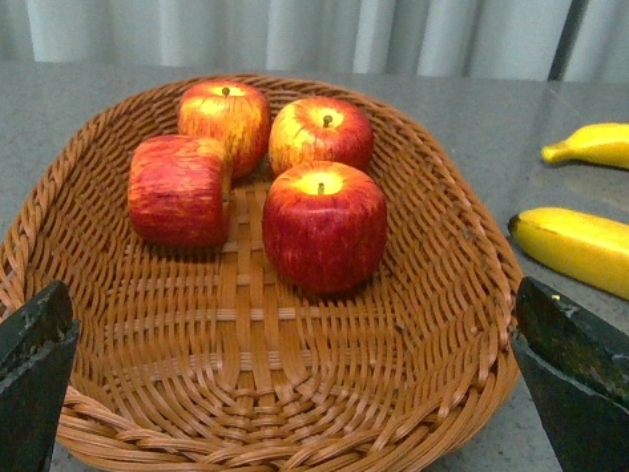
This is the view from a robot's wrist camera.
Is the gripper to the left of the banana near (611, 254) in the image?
yes

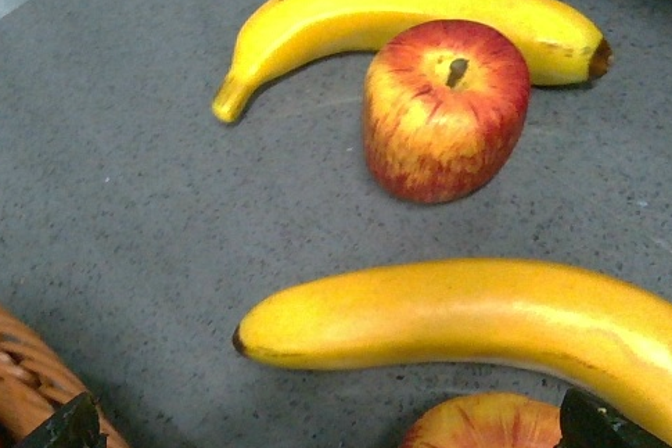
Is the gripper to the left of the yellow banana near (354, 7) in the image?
yes

